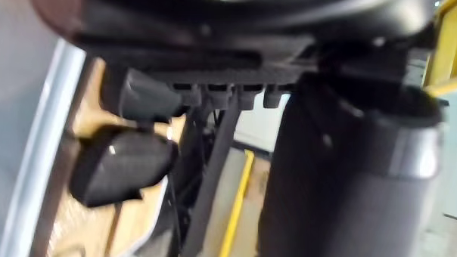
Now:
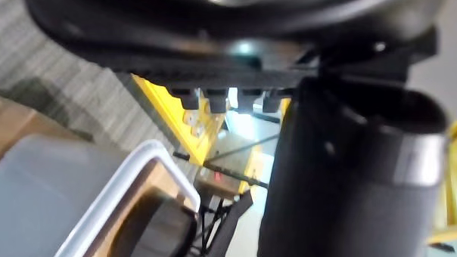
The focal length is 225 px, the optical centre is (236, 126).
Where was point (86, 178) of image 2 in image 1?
[47, 54]
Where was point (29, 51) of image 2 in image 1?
out of view
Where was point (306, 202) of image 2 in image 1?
on the gripper
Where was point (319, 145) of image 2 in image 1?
on the gripper
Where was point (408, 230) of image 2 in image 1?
moved
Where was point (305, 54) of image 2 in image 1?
on the gripper
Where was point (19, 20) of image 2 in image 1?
out of view
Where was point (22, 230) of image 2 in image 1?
[4, 118]
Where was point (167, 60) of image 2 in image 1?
on the gripper
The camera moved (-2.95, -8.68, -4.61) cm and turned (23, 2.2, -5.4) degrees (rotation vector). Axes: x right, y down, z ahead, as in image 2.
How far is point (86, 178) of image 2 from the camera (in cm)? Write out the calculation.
Match in image 1: (47, 54)
Lens distortion: small
With the camera's turn undone = (47, 54) rotated by (-23, -2.2, 5.4) degrees = (47, 129)
Shift in y = 129 - 178 = -49 px
Pixels from centre = 129 - 126 = 3 px
Depth = (focal length × move down - pixels from centre × move ahead) / shift = (225 × (-8.68) - 3 × (-4.61)) / (-49) = (-1953 - (-13.83)) / (-49) = -1939.17 / (-49) = 39.6 cm
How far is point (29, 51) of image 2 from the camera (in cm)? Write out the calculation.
Match in image 1: out of view, so can't triangulate
Estimated depth ≈ 66.3 cm
